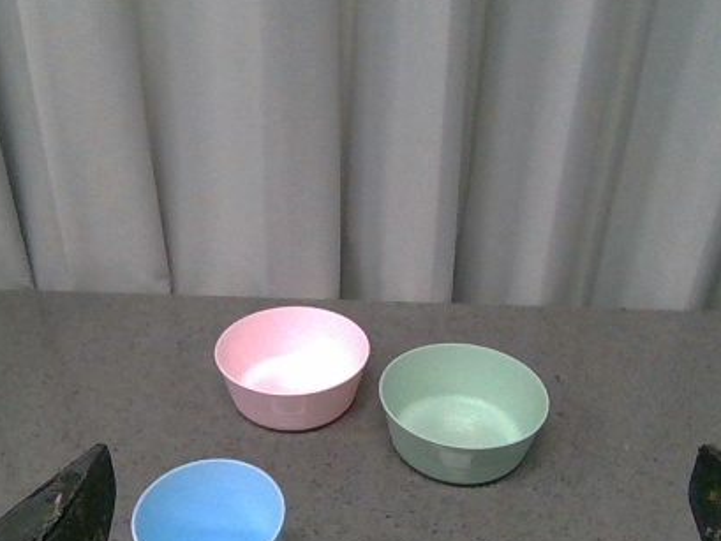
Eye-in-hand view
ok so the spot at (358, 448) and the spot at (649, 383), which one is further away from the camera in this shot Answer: the spot at (649, 383)
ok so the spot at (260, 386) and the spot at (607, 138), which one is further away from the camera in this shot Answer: the spot at (607, 138)
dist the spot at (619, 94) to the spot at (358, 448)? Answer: about 39.8 centimeters
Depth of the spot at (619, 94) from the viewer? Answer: about 65.0 centimeters
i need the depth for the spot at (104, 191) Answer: about 64.1 centimeters
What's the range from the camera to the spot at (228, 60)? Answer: about 59.1 centimeters
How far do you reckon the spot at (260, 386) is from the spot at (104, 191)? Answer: about 24.0 centimeters
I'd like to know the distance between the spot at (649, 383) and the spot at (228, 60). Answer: about 44.3 centimeters
